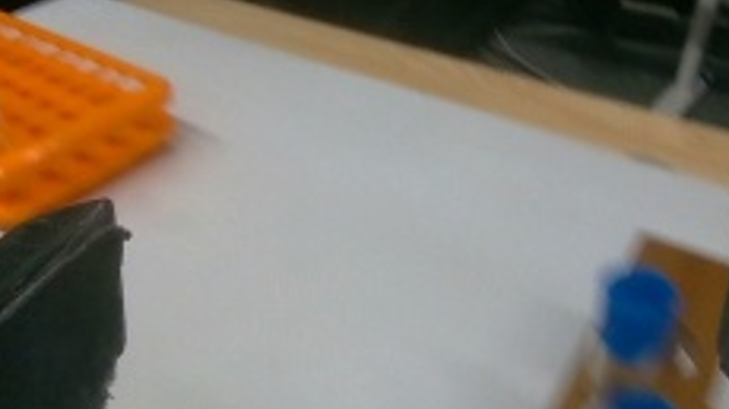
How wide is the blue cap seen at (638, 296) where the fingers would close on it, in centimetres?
Something like 1.4 centimetres.
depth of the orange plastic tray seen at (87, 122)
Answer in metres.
That's 0.382 metres.
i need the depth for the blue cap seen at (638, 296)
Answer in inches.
Maybe 6.0 inches.
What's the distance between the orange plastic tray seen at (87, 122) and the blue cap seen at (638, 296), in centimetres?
Best guess: 31.7 centimetres.
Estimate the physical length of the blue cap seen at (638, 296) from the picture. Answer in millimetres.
Roughly 21 millimetres.
